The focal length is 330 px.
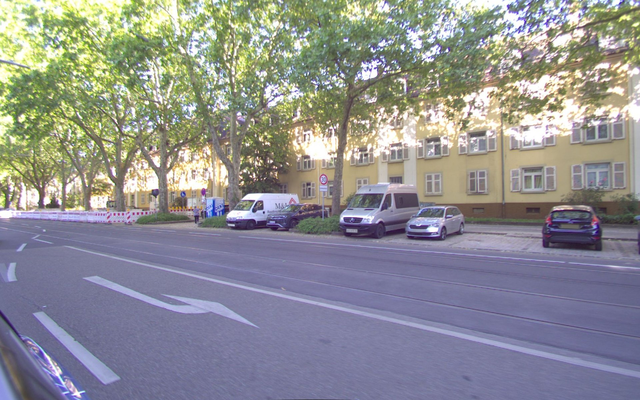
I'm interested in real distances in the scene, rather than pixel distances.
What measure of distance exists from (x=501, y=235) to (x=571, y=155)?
10.5 metres

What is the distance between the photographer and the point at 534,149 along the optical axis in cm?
2280

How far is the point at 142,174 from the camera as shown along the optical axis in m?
59.5

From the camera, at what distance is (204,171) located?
155ft

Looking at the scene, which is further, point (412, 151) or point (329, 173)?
point (329, 173)

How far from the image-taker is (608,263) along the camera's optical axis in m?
8.44

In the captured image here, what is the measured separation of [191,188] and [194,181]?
1.00 meters

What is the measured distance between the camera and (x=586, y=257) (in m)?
10.2

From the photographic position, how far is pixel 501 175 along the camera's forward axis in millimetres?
24098

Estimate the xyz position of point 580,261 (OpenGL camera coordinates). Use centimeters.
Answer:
(718, -164, -898)

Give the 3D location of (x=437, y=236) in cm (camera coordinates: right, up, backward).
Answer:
(521, -155, -1416)

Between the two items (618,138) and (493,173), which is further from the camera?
(493,173)

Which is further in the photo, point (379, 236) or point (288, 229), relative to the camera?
point (288, 229)

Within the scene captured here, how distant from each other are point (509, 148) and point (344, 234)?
49.5 feet

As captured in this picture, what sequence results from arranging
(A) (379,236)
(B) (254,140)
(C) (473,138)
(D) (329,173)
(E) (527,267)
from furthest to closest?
(B) (254,140), (D) (329,173), (C) (473,138), (A) (379,236), (E) (527,267)

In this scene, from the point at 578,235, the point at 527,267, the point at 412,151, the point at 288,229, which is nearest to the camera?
the point at 527,267

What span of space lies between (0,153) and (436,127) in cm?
6250

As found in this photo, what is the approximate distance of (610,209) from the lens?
20.3 m

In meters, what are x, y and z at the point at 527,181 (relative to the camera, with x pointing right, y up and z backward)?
(15.04, 1.19, -23.59)

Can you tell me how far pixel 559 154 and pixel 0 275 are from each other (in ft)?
91.5

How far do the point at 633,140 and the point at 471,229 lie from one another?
10896mm

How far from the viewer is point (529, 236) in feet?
49.1

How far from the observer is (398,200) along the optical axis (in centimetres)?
1714
